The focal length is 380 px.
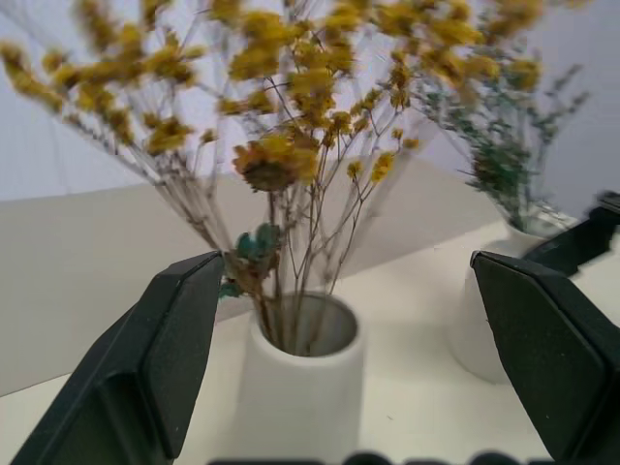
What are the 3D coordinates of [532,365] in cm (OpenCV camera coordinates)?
(4.6, 2.7, 7.8)

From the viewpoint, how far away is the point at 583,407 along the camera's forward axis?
64 mm

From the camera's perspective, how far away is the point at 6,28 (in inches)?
17.87

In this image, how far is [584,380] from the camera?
0.210 ft

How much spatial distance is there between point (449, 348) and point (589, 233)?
0.206 m

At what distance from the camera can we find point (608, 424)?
0.063 m

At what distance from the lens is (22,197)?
0.545 meters

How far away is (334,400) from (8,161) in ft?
1.870

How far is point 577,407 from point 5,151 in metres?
0.655

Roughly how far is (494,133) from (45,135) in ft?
1.865

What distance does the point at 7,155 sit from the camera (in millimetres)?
513

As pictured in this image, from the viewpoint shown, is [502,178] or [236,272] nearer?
[236,272]

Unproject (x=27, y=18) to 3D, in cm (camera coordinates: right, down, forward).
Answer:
(-34.5, -26.5, 46.0)

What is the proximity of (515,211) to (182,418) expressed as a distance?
312 mm

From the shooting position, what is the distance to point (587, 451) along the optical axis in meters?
0.066

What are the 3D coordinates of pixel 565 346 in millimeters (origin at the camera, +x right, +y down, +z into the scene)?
(47, 20, 69)

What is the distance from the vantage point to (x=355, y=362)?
0.190 m

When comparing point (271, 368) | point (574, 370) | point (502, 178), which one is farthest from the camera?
point (502, 178)

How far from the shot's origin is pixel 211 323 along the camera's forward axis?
93 millimetres

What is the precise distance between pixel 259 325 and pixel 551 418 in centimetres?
14.2

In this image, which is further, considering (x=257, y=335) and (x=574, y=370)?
(x=257, y=335)

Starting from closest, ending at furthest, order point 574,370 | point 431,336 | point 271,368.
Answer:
point 574,370, point 271,368, point 431,336

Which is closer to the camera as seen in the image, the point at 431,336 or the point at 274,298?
the point at 274,298
